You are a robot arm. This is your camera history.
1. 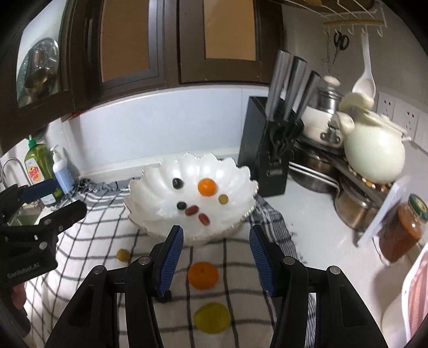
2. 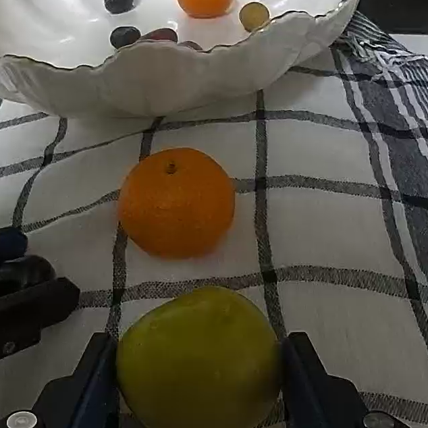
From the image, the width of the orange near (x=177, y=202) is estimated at five centimetres.
